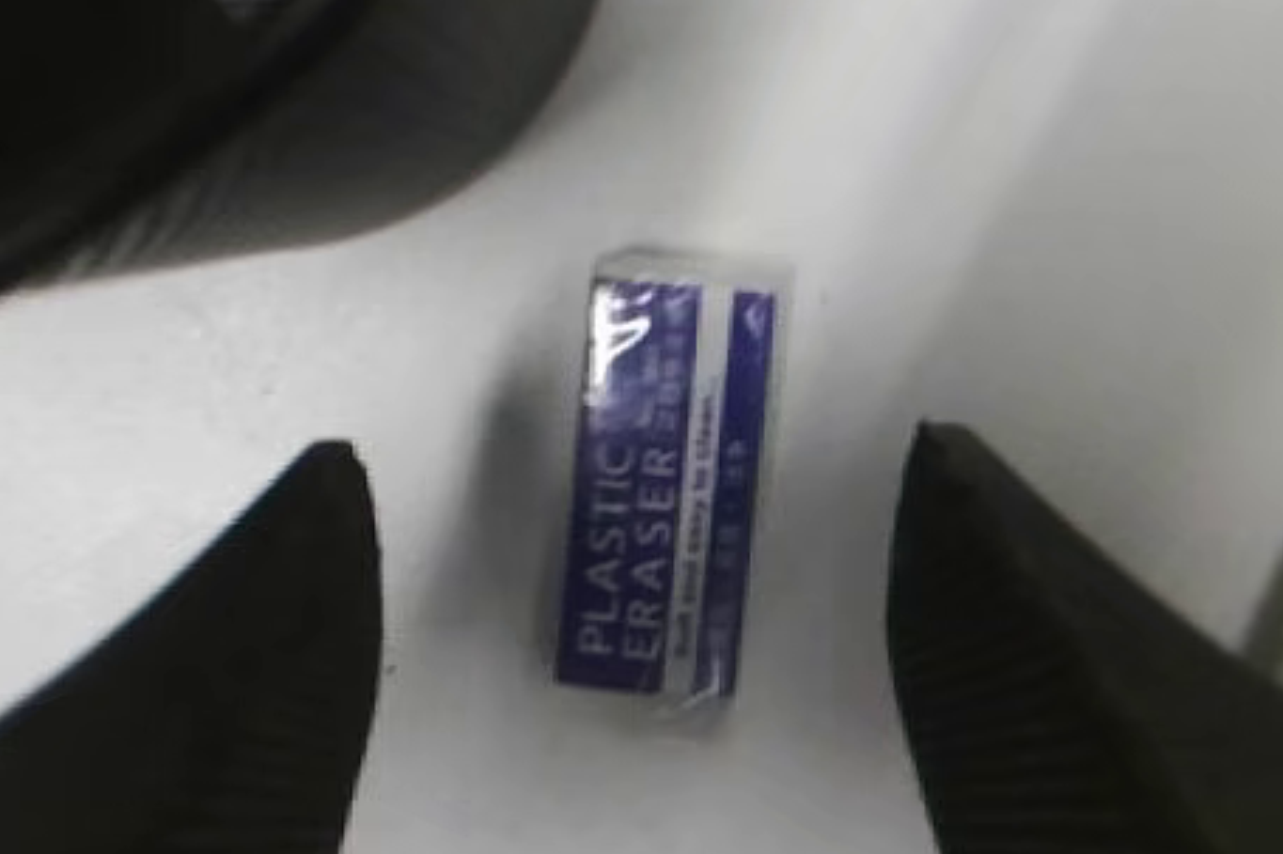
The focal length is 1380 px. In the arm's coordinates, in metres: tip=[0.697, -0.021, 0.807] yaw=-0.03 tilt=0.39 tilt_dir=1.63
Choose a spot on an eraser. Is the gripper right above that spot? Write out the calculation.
Eraser: at (680, 376)
Where the gripper would land: (645, 516)
Error right in the image: about 0.003 m
Error up in the image: about 0.014 m
Image right, in the arm's axes = (cos(yaw), sin(yaw)) = (cos(-0.03), sin(-0.03)) = (1.000, -0.030)
Image up, in the arm's axes = (-sin(yaw), cos(yaw)) = (0.030, 1.000)
Move = error right * image right + error up * image up = 0.003 * (1.000, -0.030) + 0.014 * (0.030, 1.000) = (0.003, 0.014) m
New position = tip + move = (0.697, -0.021) + (0.003, 0.014) = (0.700, -0.007) m
Length of the move = sqrt(0.003^2 + 0.014^2) = 0.014 m
Lined up (within 0.02 m)? 0.014 < 0.02, so yes
